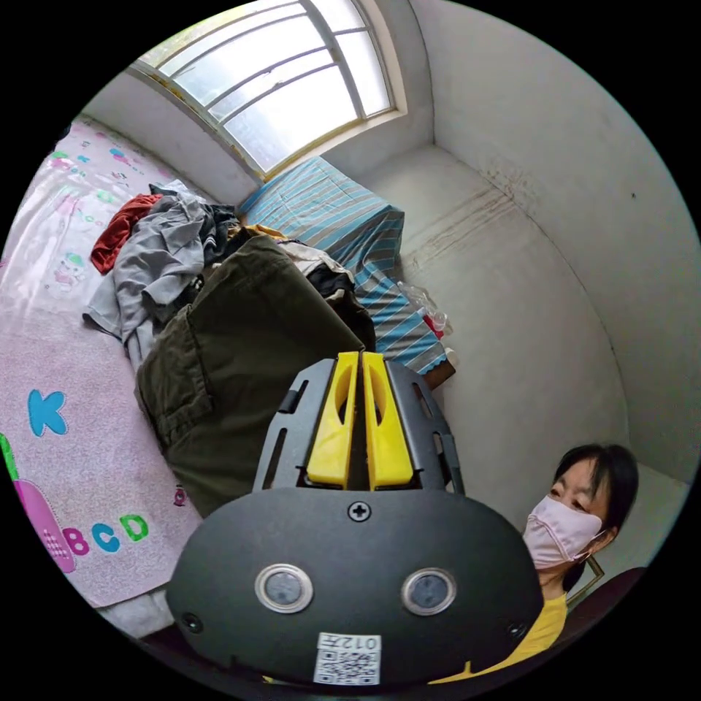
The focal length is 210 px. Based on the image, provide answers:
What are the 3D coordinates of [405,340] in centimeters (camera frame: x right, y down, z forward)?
(30.1, -9.8, 115.6)

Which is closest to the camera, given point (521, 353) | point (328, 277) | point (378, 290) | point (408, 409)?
point (408, 409)

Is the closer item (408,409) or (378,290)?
(408,409)

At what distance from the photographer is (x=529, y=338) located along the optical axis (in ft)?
4.769

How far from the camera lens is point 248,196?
1.444 metres

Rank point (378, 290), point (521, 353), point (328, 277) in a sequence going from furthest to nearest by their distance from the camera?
point (521, 353)
point (378, 290)
point (328, 277)

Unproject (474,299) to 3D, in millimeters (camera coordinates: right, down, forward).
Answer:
(1077, -514, 1605)

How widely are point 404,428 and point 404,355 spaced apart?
1.109 m

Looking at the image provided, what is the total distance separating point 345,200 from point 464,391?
1797 millimetres

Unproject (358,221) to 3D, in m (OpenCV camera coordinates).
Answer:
(0.038, -0.897, 1.190)

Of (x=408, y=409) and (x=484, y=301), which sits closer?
(x=408, y=409)

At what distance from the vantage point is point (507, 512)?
4.537ft

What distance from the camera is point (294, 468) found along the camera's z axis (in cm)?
6.3

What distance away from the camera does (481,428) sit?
154.3 centimetres

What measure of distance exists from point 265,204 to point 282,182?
27.8cm

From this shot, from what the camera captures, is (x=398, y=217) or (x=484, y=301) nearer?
(x=398, y=217)

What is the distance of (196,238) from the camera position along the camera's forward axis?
50.1cm

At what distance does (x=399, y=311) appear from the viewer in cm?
117.7

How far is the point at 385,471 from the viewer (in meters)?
0.063

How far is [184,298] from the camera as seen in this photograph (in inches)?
17.78

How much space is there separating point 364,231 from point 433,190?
4.418 ft

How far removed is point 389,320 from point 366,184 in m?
1.889

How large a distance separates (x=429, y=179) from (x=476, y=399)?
237.6 centimetres
